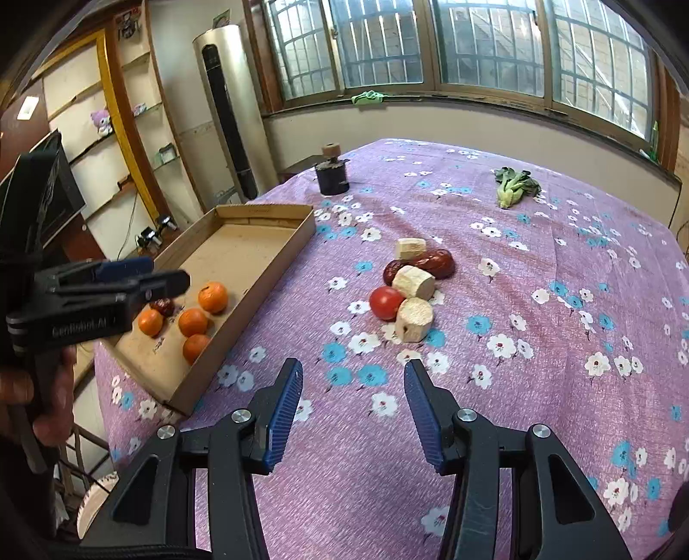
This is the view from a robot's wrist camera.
Q: Is the surface at x=224, y=290 set back farther from the camera than the surface at x=475, y=354? Return a boolean.
A: true
Q: What's the distance from my viewpoint to the surface at x=414, y=129? (in m) Number only.
A: 1.20
Q: Find which of the surface at x=176, y=199 and the surface at x=278, y=163 lies farther from the camera.
A: surface at x=278, y=163
Q: How far is the surface at x=478, y=346 from me, looking through this camera? (in m) Number only.
A: 0.21
